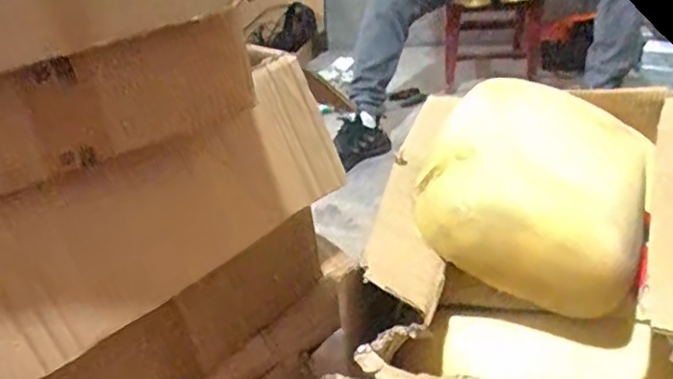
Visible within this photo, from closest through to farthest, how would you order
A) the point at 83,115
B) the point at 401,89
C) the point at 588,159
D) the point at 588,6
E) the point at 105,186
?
the point at 83,115 < the point at 105,186 < the point at 588,159 < the point at 588,6 < the point at 401,89

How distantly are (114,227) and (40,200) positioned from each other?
0.08 m

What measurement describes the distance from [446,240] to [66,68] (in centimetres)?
41.2

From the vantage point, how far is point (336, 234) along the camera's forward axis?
59.84 inches

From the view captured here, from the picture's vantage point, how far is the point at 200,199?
609mm

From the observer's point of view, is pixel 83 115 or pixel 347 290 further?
pixel 347 290

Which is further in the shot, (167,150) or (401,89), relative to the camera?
(401,89)

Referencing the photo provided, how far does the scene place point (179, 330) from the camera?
2.146 ft

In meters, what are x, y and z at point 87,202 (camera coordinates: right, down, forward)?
(-0.210, 0.011, 0.526)

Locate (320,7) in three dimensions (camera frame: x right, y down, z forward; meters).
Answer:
(-0.061, -0.701, 2.397)

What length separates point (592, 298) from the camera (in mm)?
656

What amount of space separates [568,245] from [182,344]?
0.42 metres

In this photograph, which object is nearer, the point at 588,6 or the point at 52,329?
the point at 52,329

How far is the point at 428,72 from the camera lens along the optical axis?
6.694 ft

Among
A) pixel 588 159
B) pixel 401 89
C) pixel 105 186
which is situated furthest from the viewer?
pixel 401 89

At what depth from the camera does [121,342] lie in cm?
61.2

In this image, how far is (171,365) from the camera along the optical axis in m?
0.66

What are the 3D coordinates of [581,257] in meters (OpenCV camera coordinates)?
(0.250, 0.069, 0.636)

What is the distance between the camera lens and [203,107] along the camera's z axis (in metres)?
0.55

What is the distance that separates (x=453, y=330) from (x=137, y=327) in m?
0.34

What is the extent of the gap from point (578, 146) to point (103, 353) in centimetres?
55.3

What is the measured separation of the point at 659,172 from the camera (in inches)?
30.33

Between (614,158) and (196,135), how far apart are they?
0.47m
